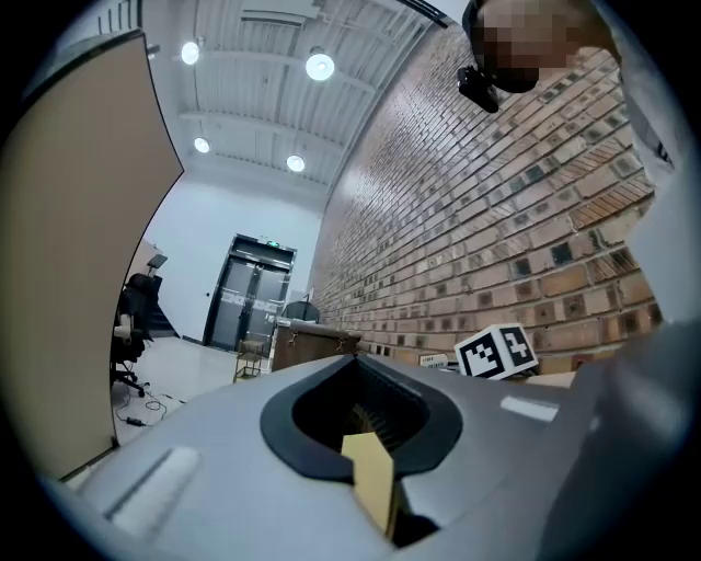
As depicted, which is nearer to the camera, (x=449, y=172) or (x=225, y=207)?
(x=449, y=172)

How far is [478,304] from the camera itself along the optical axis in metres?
0.397

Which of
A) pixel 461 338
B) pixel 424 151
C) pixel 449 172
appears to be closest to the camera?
pixel 461 338

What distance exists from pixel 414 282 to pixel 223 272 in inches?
193.92

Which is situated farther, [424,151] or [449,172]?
[424,151]

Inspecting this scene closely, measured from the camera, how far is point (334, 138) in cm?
396.2

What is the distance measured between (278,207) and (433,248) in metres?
5.451

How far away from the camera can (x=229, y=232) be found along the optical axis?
4.069 meters

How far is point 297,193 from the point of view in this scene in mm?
5241

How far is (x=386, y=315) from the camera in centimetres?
81.2

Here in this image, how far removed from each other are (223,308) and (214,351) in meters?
1.129

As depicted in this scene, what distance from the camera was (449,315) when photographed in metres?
0.480

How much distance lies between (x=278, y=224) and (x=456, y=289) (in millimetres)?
5289

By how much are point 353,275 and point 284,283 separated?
12.142ft

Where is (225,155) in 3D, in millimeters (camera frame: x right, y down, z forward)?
(-4386, -4262, 4126)

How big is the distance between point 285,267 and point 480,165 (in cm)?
483.2

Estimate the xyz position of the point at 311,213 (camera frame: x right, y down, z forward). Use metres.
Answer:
(-1.334, -2.174, 5.323)

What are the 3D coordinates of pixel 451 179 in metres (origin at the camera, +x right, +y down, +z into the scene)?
(0.425, -0.413, 0.573)

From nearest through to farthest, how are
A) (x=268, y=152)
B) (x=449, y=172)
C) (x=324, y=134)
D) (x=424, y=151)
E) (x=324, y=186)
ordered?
(x=449, y=172)
(x=424, y=151)
(x=324, y=134)
(x=268, y=152)
(x=324, y=186)

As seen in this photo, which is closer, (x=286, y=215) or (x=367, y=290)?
(x=367, y=290)

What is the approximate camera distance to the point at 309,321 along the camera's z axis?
2.126 m

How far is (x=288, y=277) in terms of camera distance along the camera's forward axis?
4.611 metres

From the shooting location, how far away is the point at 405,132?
1.069 metres
